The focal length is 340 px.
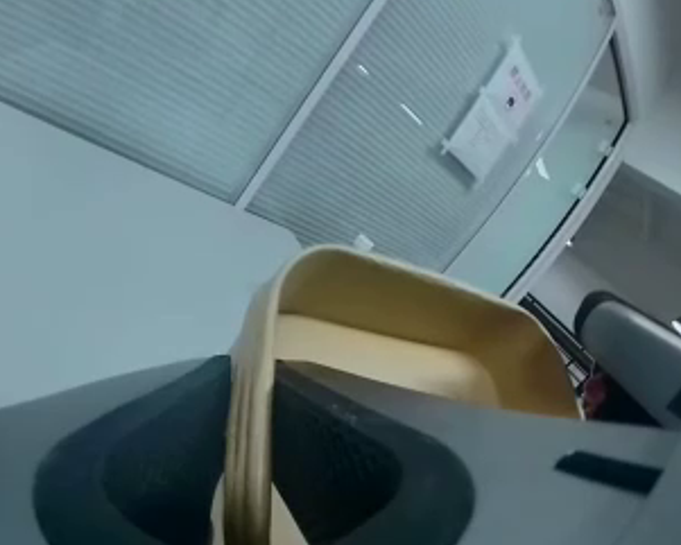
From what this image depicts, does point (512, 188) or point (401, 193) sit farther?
point (512, 188)

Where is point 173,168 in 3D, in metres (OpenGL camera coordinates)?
(-0.420, 0.260, -0.763)

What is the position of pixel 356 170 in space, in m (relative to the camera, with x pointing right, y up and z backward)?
(0.058, 0.318, -1.065)

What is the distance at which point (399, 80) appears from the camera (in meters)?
0.93

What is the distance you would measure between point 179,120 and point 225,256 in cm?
36.4

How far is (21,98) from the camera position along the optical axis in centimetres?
45.9

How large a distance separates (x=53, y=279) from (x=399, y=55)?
1.00 metres

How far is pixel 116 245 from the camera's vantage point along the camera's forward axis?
454 millimetres

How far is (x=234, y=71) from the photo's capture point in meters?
0.68

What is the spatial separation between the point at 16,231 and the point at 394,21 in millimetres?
1001

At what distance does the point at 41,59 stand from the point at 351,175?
0.92m

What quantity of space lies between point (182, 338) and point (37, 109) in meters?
0.63

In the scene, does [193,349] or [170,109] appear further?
[170,109]

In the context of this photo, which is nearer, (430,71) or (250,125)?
(250,125)

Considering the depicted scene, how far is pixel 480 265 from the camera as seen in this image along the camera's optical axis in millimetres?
1872

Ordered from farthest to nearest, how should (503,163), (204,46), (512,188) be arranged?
(512,188)
(503,163)
(204,46)

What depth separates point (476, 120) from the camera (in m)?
1.19

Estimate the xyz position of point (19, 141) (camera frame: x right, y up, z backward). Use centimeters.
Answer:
(-57.5, 22.1, -40.5)

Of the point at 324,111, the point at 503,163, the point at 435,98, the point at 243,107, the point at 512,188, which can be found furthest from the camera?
the point at 512,188

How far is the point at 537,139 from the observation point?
144.8 centimetres

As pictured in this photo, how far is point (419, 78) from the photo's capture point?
0.96 meters

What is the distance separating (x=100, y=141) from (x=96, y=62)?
0.632ft

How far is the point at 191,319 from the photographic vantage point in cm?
46.7
